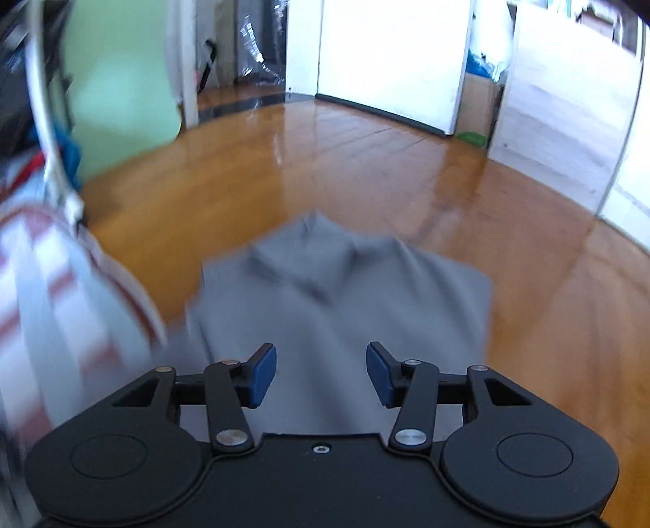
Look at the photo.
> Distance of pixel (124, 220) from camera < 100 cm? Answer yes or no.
yes
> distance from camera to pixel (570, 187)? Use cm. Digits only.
68.3
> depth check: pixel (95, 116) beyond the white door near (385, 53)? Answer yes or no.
no
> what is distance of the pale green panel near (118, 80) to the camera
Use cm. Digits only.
55.5
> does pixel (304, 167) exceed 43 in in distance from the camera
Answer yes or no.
no
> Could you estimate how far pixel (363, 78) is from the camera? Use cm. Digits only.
108.1
